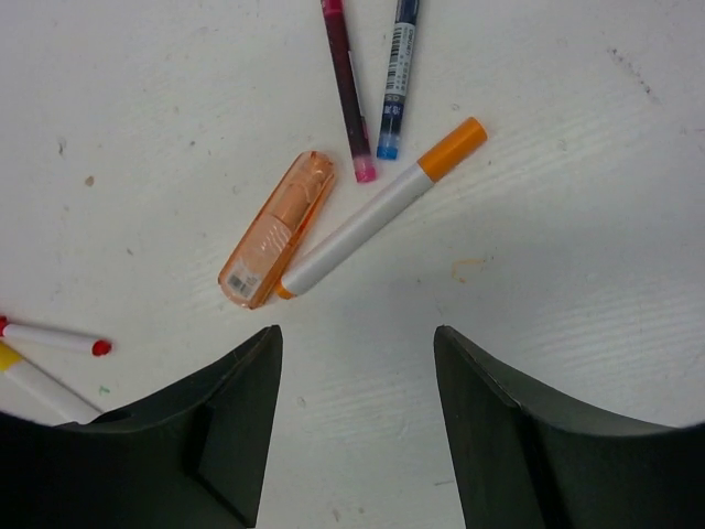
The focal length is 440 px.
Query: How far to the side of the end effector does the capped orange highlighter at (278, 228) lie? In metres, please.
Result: 0.04 m left
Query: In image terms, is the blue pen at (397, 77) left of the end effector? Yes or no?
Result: no
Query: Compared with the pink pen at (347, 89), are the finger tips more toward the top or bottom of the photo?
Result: bottom
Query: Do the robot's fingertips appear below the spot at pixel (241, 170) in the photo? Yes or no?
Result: yes
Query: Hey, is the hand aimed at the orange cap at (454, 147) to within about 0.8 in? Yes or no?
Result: no
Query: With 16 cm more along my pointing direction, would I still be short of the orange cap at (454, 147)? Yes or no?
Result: no
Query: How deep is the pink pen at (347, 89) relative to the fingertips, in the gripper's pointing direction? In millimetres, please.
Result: 108 mm
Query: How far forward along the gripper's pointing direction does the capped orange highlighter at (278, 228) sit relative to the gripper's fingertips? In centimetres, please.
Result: 7 cm
